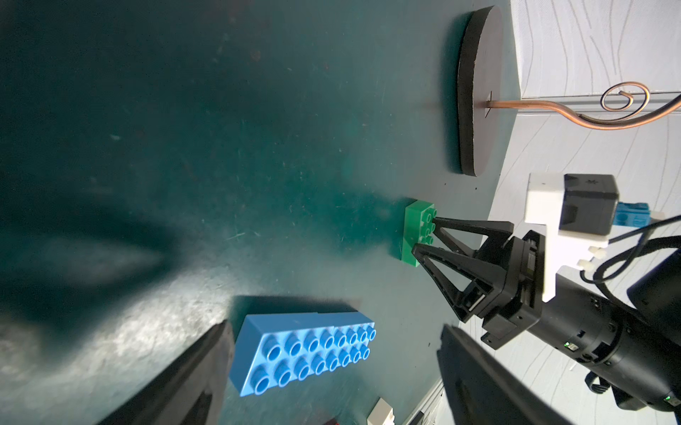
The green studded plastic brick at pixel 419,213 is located 17.7 cm from the end effector's fingertips.
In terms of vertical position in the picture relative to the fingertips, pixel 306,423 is further down.
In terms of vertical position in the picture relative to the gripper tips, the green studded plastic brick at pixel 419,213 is further up.
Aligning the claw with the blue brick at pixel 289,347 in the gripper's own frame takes 2.7 cm left and 3.9 cm down.
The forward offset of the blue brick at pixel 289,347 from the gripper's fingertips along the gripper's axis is 2.4 cm.
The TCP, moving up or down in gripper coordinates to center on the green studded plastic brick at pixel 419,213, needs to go 2.7 cm down.
